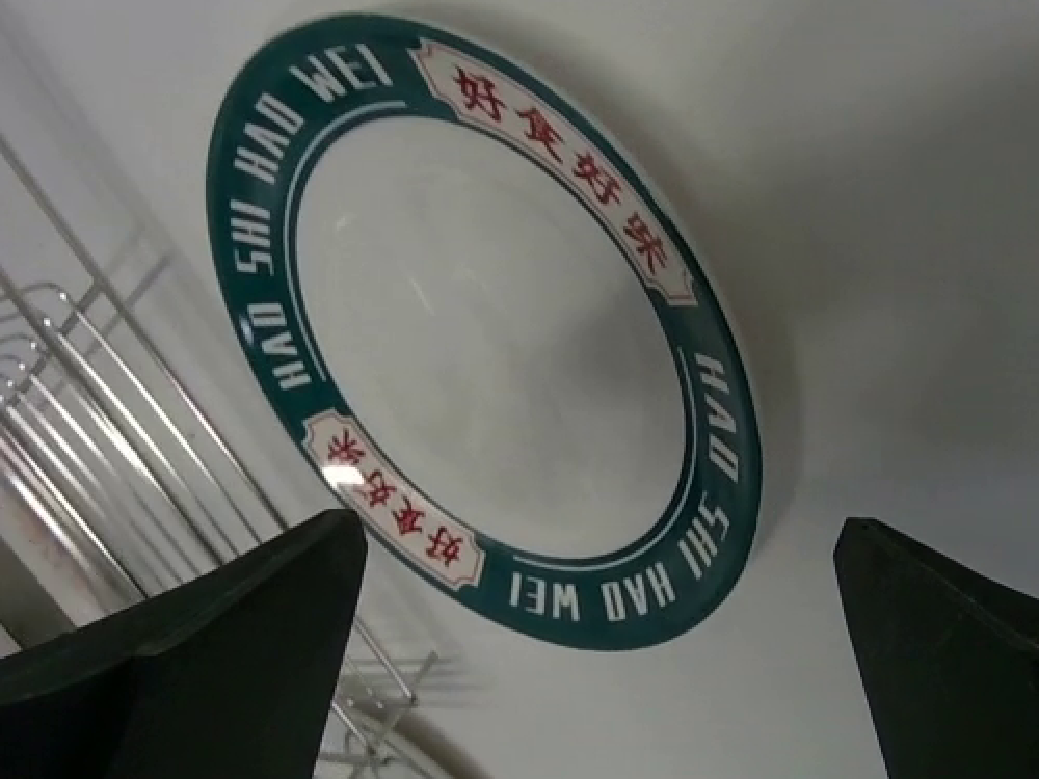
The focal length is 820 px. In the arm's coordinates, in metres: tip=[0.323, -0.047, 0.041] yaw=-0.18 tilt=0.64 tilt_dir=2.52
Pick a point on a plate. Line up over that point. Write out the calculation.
Plate: at (481, 320)
Going straight down, the gripper lands at: (712, 418)
Error right in the picture ≈ -0.073 m
Error up in the picture ≈ 0.000 m
Picture right, in the arm's axes = (cos(yaw), sin(yaw)) = (cos(-0.18), sin(-0.18)) = (0.984, -0.179)
Picture up, in the arm's axes = (-sin(yaw), cos(yaw)) = (0.179, 0.984)
Move = error right × picture right + error up × picture up = -0.073 × (0.984, -0.179) + 0.000 × (0.179, 0.984) = (-0.072, 0.013) m
Goal = tip + move = (0.323, -0.047) + (-0.072, 0.013) = (0.251, -0.034) m
Distance to move = √((-0.072)² + 0.013²) = 0.073 m
Lined up to begin with (within 0.02 m)? 0.073 ≥ 0.02, so no
